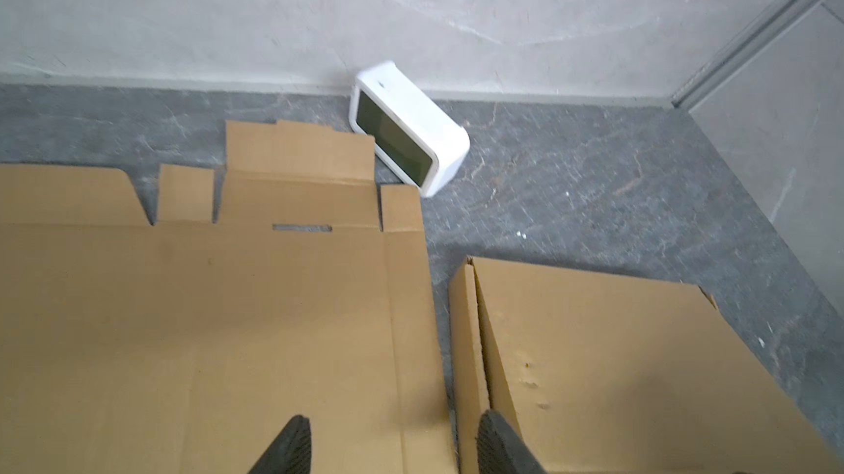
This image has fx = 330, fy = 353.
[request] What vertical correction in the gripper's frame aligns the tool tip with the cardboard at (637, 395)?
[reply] Down 11.9 cm
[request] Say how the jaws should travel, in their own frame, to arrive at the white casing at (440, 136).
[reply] Right 4.8 cm, up 3.2 cm, forward 27.6 cm
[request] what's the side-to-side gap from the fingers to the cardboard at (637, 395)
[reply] Right 18.4 cm
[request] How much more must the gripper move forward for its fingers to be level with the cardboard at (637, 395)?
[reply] 11.2 cm
